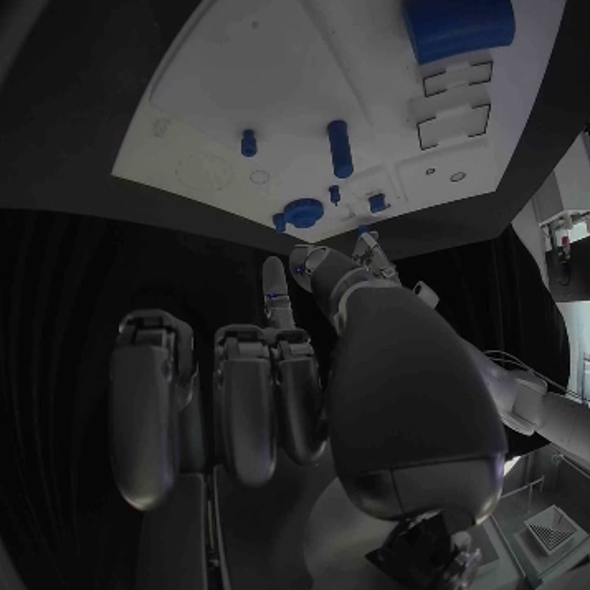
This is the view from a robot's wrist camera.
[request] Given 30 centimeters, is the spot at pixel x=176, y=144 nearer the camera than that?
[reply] Yes
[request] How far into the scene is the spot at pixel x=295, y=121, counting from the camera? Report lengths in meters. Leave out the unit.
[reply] 0.157
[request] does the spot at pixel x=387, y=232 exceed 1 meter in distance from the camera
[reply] No
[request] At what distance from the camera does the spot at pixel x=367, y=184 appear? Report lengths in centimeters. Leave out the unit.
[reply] 26.7
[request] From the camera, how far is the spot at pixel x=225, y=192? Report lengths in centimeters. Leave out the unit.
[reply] 26.8
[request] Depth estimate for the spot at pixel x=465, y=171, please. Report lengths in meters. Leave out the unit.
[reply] 0.221
